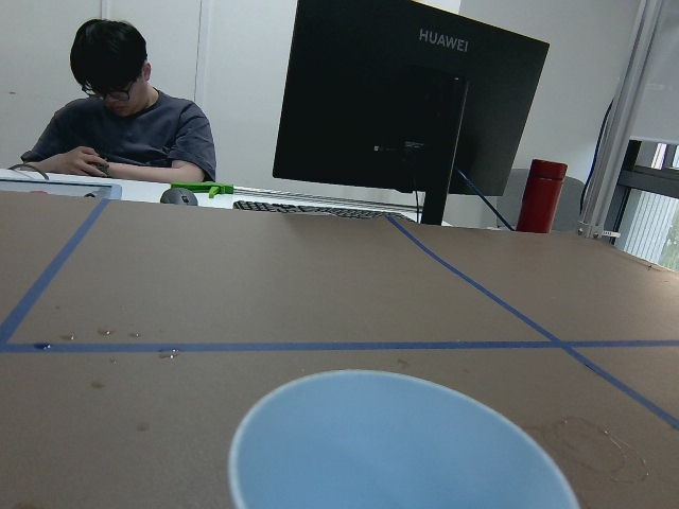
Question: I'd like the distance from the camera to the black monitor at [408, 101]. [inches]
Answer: 34.0 inches

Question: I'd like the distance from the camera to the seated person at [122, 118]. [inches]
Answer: 58.8 inches

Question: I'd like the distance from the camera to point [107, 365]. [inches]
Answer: 11.2 inches

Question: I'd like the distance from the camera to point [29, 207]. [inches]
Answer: 22.1 inches

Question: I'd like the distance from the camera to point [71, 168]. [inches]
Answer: 54.6 inches

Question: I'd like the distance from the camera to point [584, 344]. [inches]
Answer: 16.3 inches

